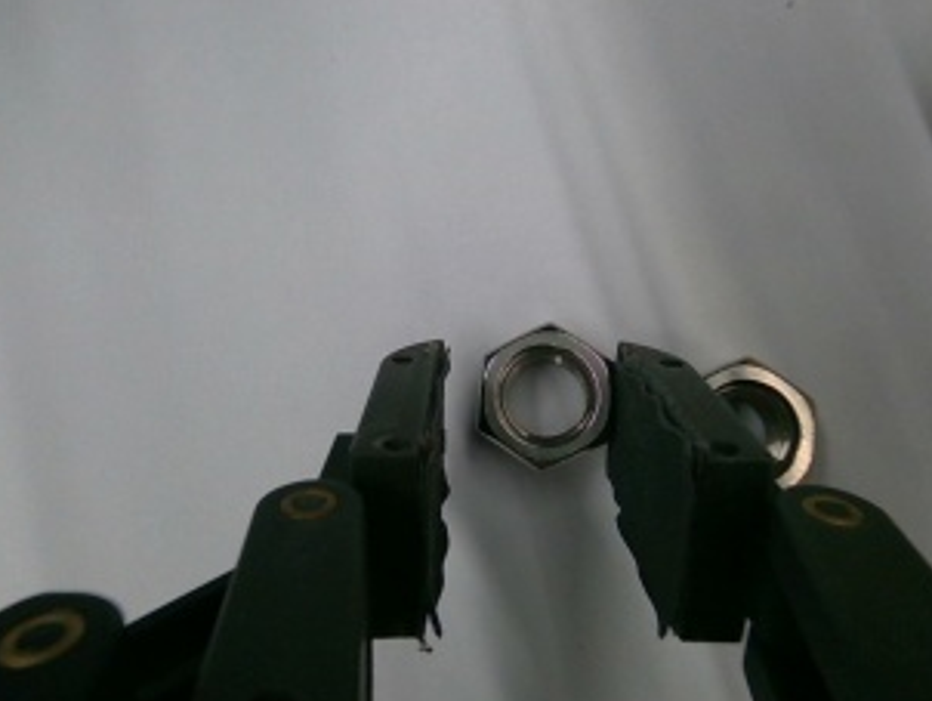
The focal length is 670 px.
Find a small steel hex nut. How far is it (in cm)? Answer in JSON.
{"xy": [547, 347], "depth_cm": 11.2}
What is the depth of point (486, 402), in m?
0.113
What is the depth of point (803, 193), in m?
0.118
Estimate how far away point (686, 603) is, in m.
0.071
